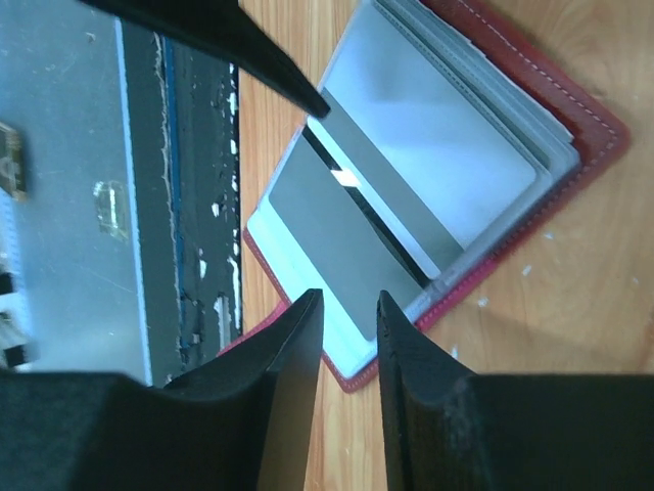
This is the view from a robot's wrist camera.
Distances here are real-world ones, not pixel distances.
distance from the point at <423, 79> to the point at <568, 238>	7.0 centimeters
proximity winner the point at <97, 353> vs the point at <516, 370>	the point at <516, 370>
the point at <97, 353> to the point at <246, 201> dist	30.0 centimeters
